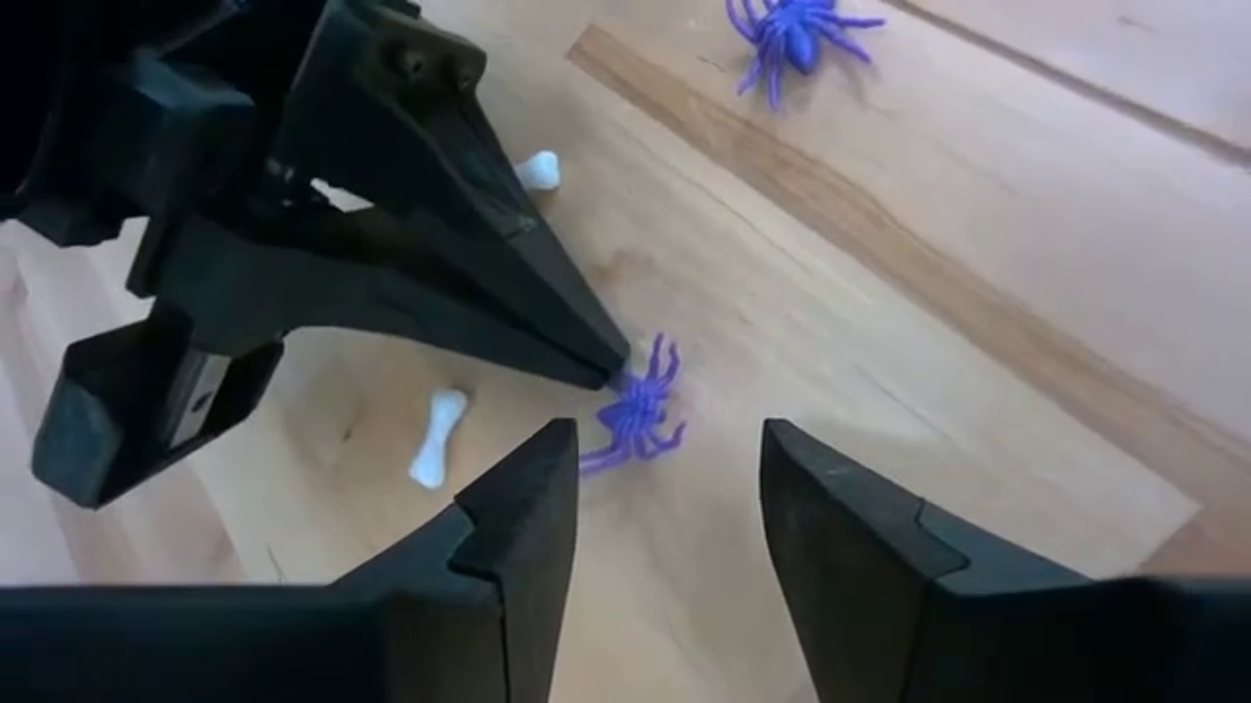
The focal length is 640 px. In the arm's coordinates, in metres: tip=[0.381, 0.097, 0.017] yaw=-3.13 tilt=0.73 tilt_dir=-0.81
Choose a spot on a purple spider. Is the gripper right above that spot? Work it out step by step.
Purple spider: at (636, 414)
Where the gripper would land: (728, 454)
Gap right in the picture ≈ -0.021 m
Gap up in the picture ≈ 0.008 m
Picture right, in the arm's axes = (cos(yaw), sin(yaw)) = (cos(-3.13), sin(-3.13)) = (-1.000, -0.012)
Picture up, in the arm's axes = (-sin(yaw), cos(yaw)) = (0.012, -1.000)
Move = gap right · picture right + gap up · picture up = -0.021 · (-1.000, -0.012) + 0.008 · (0.012, -1.000) = (0.021, -0.008) m
New position = tip + move = (0.381, 0.097) + (0.021, -0.008) = (0.402, 0.089) m
Length of the move = √(0.021² + (-0.008)²) = 0.022 m
Lined up (within 0.02 m)? 0.022 ≥ 0.02, so no
